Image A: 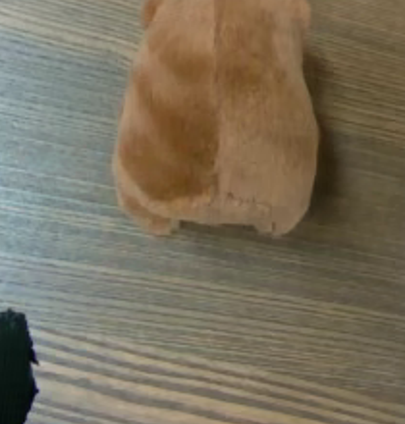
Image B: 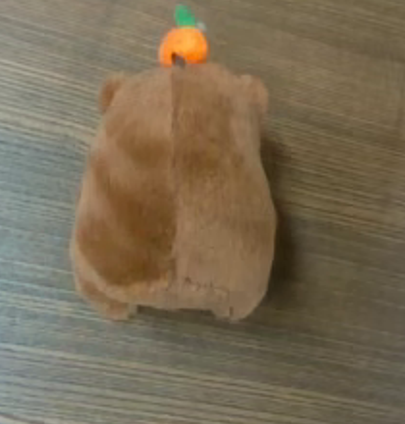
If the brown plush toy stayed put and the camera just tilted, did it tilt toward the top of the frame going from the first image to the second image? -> Yes
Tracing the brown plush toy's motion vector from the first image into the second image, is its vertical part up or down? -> Down
